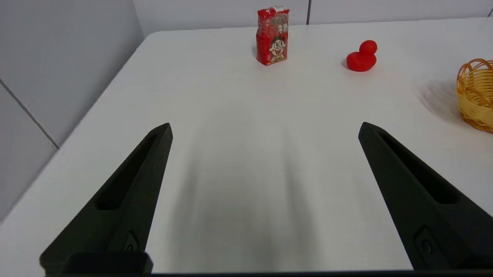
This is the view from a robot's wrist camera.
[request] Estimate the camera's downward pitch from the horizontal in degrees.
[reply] 44°
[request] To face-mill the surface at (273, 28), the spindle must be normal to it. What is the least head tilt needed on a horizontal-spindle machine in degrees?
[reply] 3°
